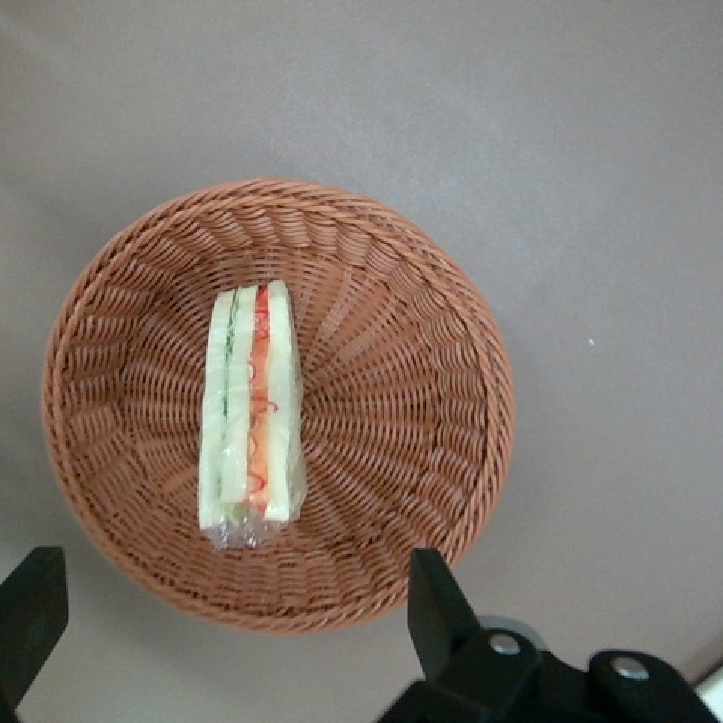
Q1. From where this photo was taken, how far away is the pale bread faces at 247,413 in meters? Reply in plain English.
A1. I'd estimate 0.316 m.

Q2. How wide do my fingers need to spread to hold the pale bread faces at 247,413 in meters? Reply in plain English.
A2. Approximately 0.054 m.

Q3. Please, the length of the pale bread faces at 247,413 in meters? Reply in plain English.
A3. That's around 0.155 m.

